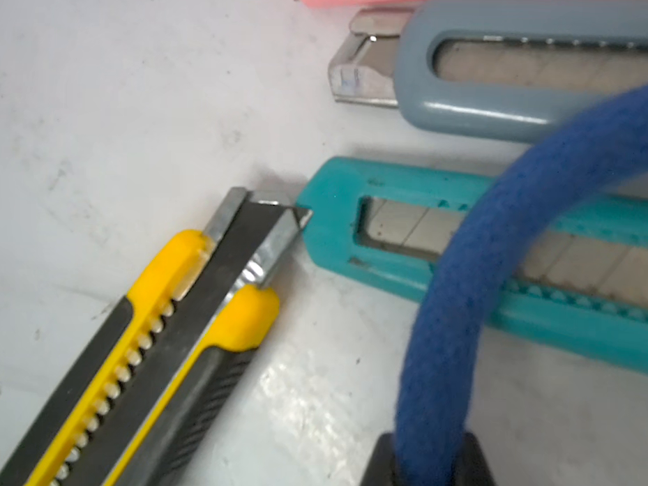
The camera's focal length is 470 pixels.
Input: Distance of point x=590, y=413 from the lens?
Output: around 8.9cm
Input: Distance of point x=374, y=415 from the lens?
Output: around 10.6cm
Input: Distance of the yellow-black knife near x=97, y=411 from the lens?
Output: around 11.3cm
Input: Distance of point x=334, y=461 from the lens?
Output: around 10.9cm
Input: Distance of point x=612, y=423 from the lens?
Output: around 8.7cm
